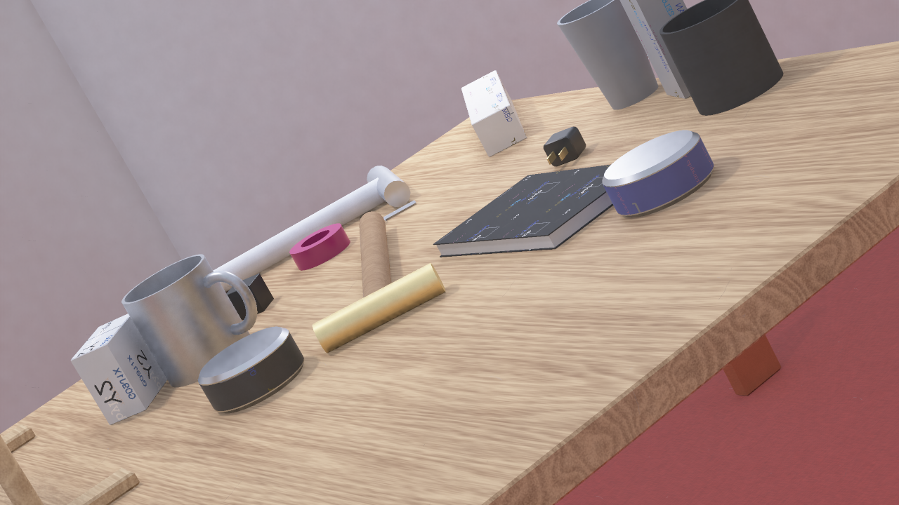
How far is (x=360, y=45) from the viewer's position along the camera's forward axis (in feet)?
17.773

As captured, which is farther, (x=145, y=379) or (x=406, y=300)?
(x=145, y=379)

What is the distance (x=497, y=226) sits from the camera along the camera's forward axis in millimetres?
1684

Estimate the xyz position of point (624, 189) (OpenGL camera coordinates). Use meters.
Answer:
(0.136, 0.049, -1.545)

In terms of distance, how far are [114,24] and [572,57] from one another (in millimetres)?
1335

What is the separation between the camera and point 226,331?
1.763m

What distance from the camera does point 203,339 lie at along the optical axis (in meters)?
1.751

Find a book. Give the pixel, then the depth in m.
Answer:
(532, 214), 1.663 m

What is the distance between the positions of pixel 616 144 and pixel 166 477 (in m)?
0.520

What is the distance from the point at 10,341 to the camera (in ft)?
16.831

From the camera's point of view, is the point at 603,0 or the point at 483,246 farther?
the point at 603,0

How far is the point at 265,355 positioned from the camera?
1601mm

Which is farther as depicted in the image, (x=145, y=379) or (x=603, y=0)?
(x=603, y=0)

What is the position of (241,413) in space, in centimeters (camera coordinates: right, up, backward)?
(-16.8, -13.0, -160.5)

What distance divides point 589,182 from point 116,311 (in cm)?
402.8

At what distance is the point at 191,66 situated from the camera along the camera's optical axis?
5.609 meters

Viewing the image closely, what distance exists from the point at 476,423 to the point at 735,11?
54.0 cm

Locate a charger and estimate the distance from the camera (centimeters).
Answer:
(564,146), 181.1 centimeters

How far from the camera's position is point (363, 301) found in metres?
1.628
